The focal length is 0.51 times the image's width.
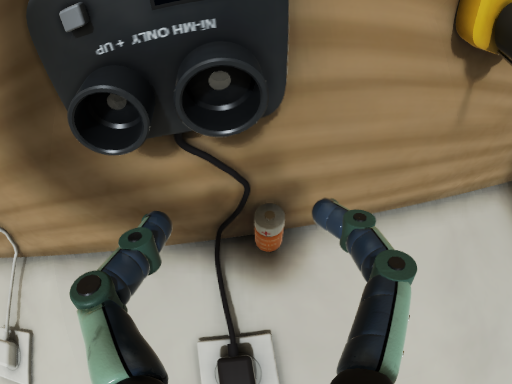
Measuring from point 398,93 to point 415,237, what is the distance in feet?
0.760

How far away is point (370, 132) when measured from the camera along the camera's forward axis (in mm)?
219

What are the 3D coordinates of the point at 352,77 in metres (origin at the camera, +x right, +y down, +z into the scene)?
(0.070, -0.083, 0.170)

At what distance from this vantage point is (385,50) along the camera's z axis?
0.500 ft

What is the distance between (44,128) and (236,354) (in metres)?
0.271

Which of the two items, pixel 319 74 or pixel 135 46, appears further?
pixel 319 74

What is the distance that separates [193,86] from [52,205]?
0.226 m

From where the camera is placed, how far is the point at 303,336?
0.864 ft

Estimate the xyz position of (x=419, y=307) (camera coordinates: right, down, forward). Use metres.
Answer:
(0.208, 0.147, 0.268)

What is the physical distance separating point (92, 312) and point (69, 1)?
0.433ft

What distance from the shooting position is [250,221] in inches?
12.30

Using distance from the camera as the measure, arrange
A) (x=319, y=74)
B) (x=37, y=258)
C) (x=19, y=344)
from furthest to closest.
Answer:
(x=37, y=258), (x=19, y=344), (x=319, y=74)

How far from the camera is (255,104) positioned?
0.131 meters

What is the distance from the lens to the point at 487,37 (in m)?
0.116

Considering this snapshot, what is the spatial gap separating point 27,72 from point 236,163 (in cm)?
18.6

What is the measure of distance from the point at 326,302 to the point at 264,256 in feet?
0.317

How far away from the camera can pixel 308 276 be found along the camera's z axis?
12.06 inches

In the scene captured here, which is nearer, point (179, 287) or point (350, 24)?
point (350, 24)

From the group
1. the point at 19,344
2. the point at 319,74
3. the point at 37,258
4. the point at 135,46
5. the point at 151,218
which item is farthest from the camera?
the point at 37,258

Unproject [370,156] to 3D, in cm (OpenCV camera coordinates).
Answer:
(11.5, -3.6, 24.7)

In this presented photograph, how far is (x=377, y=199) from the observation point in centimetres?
32.0

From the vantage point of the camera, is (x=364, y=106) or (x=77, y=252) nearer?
(x=364, y=106)

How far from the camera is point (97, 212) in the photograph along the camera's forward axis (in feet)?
0.830
